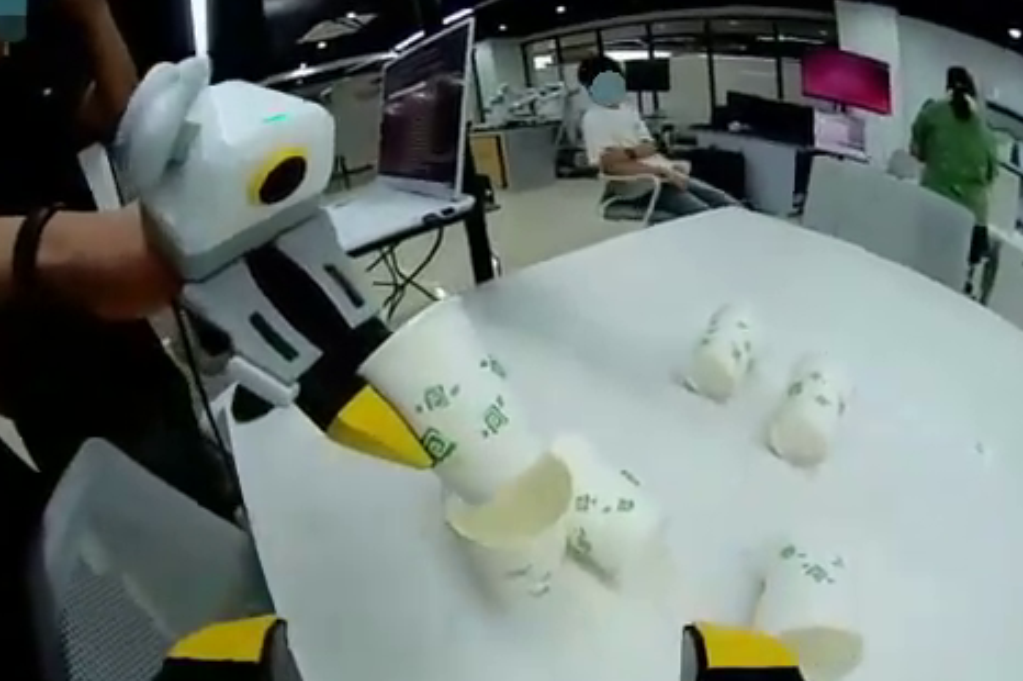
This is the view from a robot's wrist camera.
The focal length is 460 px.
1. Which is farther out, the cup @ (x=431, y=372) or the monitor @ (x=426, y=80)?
monitor
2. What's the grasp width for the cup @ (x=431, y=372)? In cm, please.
4.7
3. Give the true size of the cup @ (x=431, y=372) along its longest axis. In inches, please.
3.2
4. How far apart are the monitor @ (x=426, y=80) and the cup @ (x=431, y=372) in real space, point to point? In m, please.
0.573
